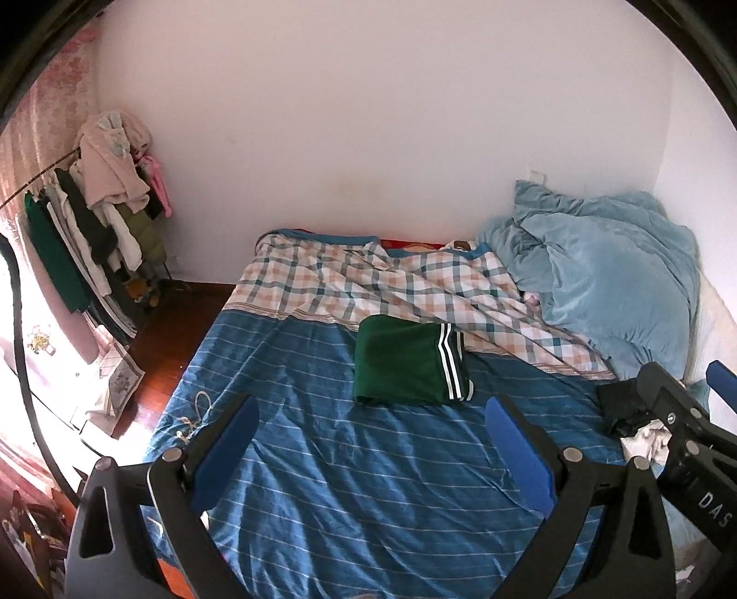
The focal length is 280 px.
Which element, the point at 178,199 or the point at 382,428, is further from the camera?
the point at 178,199

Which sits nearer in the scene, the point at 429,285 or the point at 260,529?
the point at 260,529

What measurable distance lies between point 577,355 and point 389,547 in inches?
30.93

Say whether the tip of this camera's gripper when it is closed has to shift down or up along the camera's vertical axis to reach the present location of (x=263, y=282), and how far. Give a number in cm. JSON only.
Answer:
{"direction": "up", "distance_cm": 15.0}

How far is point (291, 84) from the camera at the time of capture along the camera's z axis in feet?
2.751

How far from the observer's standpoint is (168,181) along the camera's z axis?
1.175m

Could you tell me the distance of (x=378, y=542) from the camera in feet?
1.501

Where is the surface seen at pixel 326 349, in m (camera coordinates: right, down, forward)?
(-0.134, 0.118, 0.872)

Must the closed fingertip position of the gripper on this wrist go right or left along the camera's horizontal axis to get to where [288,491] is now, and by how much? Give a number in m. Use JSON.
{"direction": "left", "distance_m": 0.190}

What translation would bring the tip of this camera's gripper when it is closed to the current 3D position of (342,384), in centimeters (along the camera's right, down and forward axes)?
(-7.6, 17.3, 65.2)

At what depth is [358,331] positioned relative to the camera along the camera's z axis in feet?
2.812

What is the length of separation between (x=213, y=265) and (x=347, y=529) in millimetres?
1616

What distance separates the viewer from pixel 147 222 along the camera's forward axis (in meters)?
1.083

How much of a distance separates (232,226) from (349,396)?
3.780 feet

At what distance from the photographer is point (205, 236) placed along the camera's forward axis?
1420 millimetres

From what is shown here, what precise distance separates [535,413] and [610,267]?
491 mm

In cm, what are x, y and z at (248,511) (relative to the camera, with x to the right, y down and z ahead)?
(-28.4, 46.8, 49.5)

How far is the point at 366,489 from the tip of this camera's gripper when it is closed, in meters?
0.572

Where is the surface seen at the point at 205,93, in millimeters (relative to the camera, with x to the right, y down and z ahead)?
(-757, -1002, 842)

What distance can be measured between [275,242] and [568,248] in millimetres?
1202

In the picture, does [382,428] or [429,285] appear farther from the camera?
[429,285]

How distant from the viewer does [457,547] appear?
0.437 meters

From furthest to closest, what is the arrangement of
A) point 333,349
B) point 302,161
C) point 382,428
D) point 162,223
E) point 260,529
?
1. point 162,223
2. point 302,161
3. point 333,349
4. point 382,428
5. point 260,529

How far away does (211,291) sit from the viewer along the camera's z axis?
1685 mm

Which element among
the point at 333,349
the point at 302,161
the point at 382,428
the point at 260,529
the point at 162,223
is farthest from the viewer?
the point at 162,223

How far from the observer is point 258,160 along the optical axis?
43.11 inches

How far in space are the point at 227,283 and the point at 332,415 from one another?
1.327 metres
